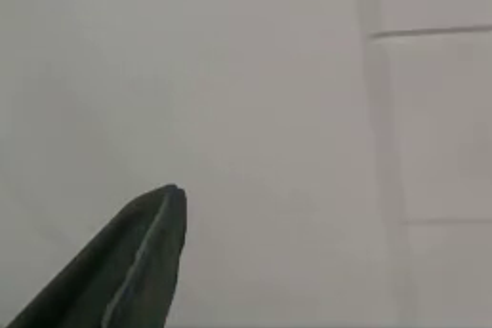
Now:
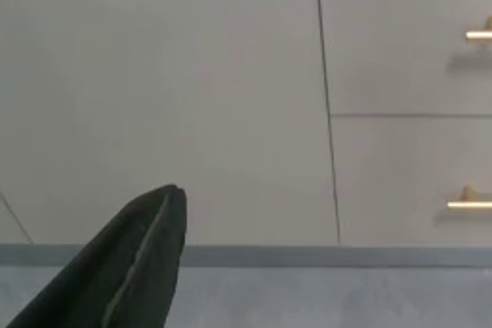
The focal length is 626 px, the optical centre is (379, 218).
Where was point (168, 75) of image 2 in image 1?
[252, 193]
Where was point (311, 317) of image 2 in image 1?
out of view
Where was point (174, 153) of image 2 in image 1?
[257, 255]
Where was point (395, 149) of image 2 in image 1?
[467, 248]
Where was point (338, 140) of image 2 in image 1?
[411, 241]
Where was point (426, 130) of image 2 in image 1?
out of view
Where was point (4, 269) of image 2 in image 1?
out of view
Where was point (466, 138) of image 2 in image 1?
out of view
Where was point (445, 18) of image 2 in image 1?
out of view
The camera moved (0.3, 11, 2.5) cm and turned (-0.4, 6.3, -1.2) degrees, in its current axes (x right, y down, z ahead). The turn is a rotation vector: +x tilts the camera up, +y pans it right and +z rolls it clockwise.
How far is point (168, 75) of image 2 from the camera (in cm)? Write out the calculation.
Match in image 1: (252, 193)
Lens distortion: small
Without the rotation = (252, 193) rotated by (0.4, -6.3, 1.2) degrees = (179, 184)
Disparity in y = 184 - 75 = 109 px
Pixels from centre = 184 - 218 = -34 px
Depth = (focal length × move down - pixels from centre × move ahead) / disparity = (626 × 11 - (-34) × 2.5) / 109 = (6886 - (-85)) / 109 = 6971 / 109 = 64.0 cm
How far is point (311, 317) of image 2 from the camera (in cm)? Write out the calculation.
Match in image 1: out of view, so can't triangulate
Estimated depth ≈ 82.2 cm
